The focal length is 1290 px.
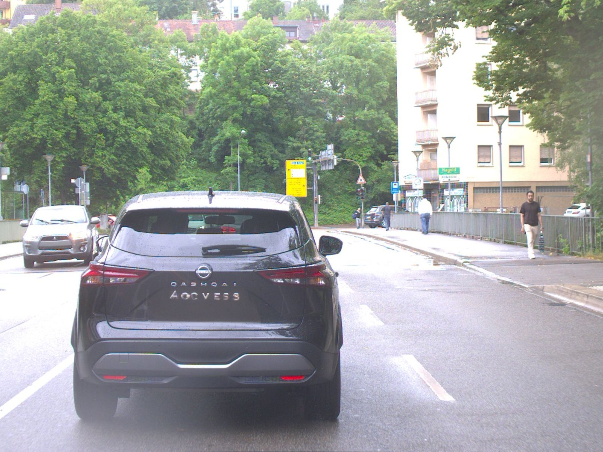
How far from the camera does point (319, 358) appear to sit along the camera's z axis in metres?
8.01

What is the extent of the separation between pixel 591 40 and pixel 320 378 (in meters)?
27.0

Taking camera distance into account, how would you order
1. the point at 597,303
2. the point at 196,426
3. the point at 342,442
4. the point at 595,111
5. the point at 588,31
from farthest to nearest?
the point at 588,31, the point at 595,111, the point at 597,303, the point at 342,442, the point at 196,426

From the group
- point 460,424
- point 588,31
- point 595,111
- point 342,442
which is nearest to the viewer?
point 342,442

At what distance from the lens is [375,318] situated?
17.3m

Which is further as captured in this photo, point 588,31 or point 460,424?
point 588,31

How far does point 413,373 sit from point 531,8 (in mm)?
23664

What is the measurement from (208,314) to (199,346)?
0.21m

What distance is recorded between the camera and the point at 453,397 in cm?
1032

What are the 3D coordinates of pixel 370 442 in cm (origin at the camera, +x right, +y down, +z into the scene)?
(45, 140, 841)

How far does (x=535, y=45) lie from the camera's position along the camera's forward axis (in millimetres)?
32420

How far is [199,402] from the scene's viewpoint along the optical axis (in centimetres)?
792

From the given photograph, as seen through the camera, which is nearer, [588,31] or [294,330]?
[294,330]

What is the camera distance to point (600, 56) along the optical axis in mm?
32279

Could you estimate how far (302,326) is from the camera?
317 inches

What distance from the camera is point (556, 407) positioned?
9.77m

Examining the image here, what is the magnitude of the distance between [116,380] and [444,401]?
3238 millimetres

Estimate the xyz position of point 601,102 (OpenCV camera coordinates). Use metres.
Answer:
(7.27, -2.98, 31.41)

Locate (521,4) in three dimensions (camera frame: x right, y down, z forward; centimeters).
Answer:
(600, -600, 3520)

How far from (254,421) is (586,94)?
80.2 ft

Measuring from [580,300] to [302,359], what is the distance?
12777mm

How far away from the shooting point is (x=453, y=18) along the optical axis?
36865 mm

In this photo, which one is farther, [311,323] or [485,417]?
[485,417]
